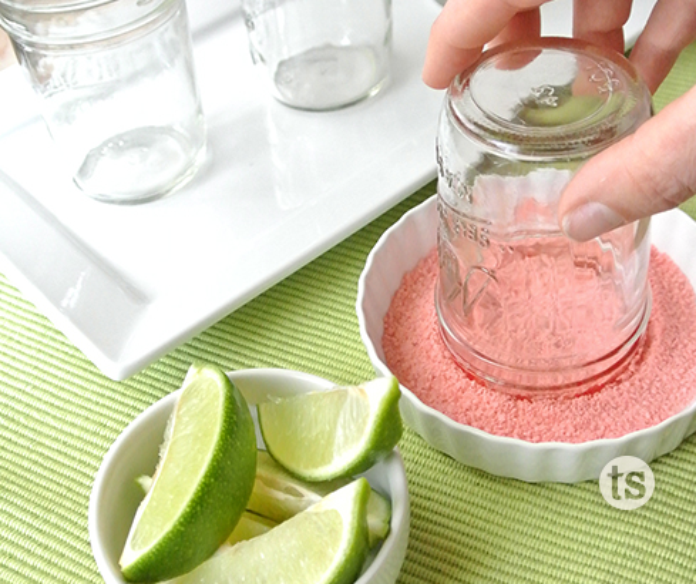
Check whether the distance from the camera to the upside-down mason jar near (x=515, y=227) is below 26cm.
No
In three-dimensional space, how far apart are the lime wedge near (x=333, y=429) and the upside-down mason jar near (x=515, y=227)?
Approximately 11.5cm
Range to the lime wedge near (x=333, y=429)?
Approximately 46.1cm
Find the depth of the point at (x=453, y=30).
Approximately 51.0cm
how far away is the point at (x=249, y=288) from the camera in this shot
Approximately 54.6cm
the camera and the point at (x=41, y=479) more than 80cm apart?
No
What's the length of the vector from the point at (x=249, y=288) to the point at (x=453, y=30)?
Approximately 11.7cm
What distance is the point at (x=288, y=356) from the camera at?
Approximately 54.7cm
